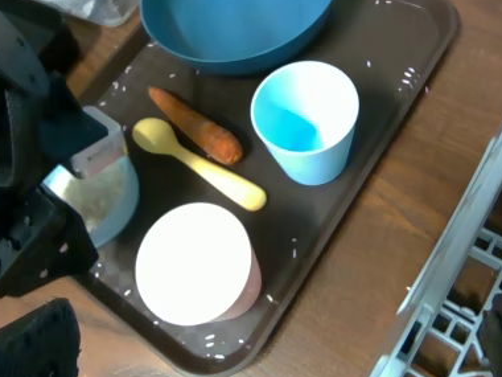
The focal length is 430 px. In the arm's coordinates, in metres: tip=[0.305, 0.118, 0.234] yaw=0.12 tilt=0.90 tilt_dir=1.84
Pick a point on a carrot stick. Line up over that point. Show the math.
Carrot stick: pixel (208, 134)
Spot straight below the gripper: (336, 370)
Gap right in the picture ≈ -0.099 m
Gap up in the picture ≈ 0.188 m
Picture right, in the arm's axes = (cos(yaw), sin(yaw)) = (cos(0.12), sin(0.12)) = (0.993, 0.120)
Picture up, in the arm's axes = (-sin(yaw), cos(yaw)) = (-0.120, 0.993)
Move = gap right × picture right + gap up × picture up = -0.099 × (0.993, 0.120) + 0.188 × (-0.120, 0.993) = (-0.121, 0.175) m
New position = tip + move = (0.305, 0.118) + (-0.121, 0.175) = (0.184, 0.293) m
Length of the move = √((-0.121)² + 0.175²) = 0.213 m
Lined up already (within 0.02 m)? 0.213 ≥ 0.02, so no
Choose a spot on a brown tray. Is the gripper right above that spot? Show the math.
Brown tray: pixel (393, 24)
Spot straight below the gripper: (336, 370)
Gap right in the picture ≈ 0.074 m
Gap up in the picture ≈ 0.309 m
Picture right, in the arm's axes = (cos(yaw), sin(yaw)) = (cos(0.12), sin(0.12)) = (0.993, 0.120)
Picture up, in the arm's axes = (-sin(yaw), cos(yaw)) = (-0.120, 0.993)
Move = gap right × picture right + gap up × picture up = 0.074 × (0.993, 0.120) + 0.309 × (-0.120, 0.993) = (0.036, 0.316) m
New position = tip + move = (0.305, 0.118) + (0.036, 0.316) = (0.341, 0.434) m
Length of the move = √(0.036² + 0.316²) = 0.318 m
Lined up (within 0.02 m)? 0.318 ≥ 0.02, so no
